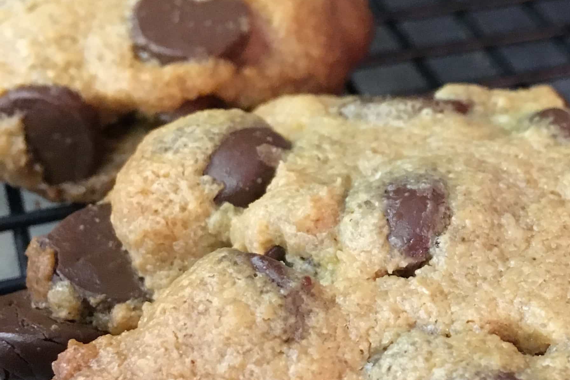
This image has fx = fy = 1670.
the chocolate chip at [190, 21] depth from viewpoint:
19.7cm
